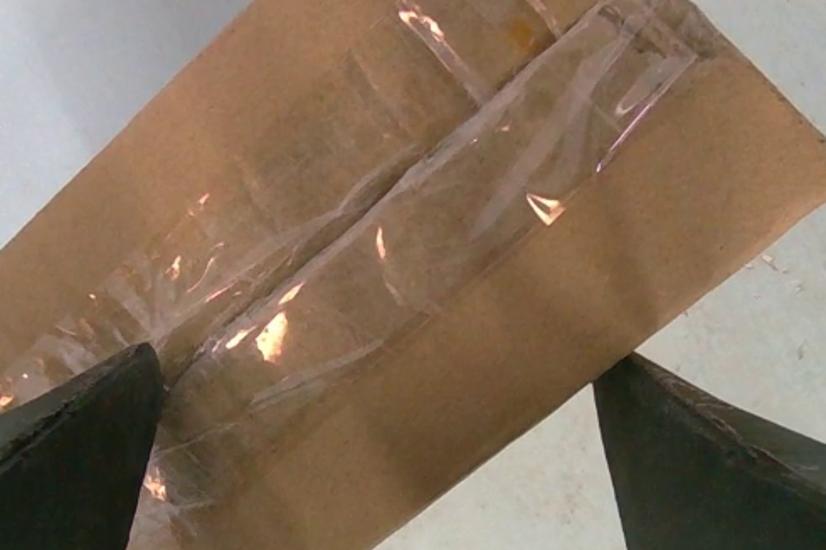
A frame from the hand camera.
Operator: Depth estimate for the box @ (x=470, y=157), please. Report lengths in mm.
Robot: 125 mm
Operator: With respect to the gripper, is the box @ (x=470, y=157) located on the left or on the right?
Robot: right
